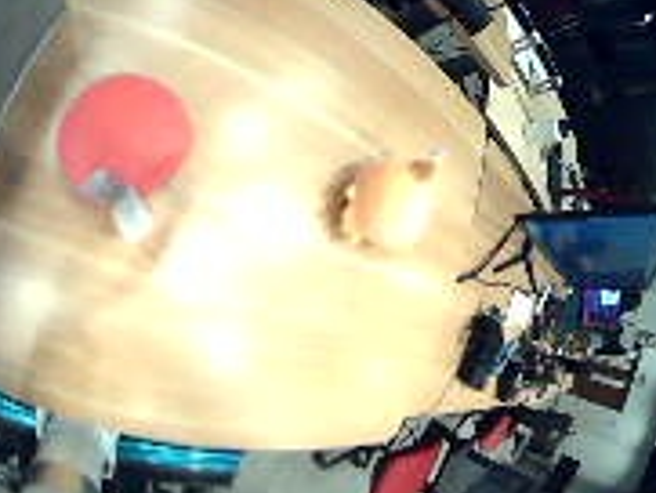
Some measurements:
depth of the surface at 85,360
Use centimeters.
22.0 cm
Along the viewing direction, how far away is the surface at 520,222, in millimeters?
541 mm
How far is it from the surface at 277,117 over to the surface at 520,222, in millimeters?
553 mm
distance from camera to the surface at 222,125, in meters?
0.281 m
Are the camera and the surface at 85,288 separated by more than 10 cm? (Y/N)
Y
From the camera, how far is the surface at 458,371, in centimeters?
68.0 cm
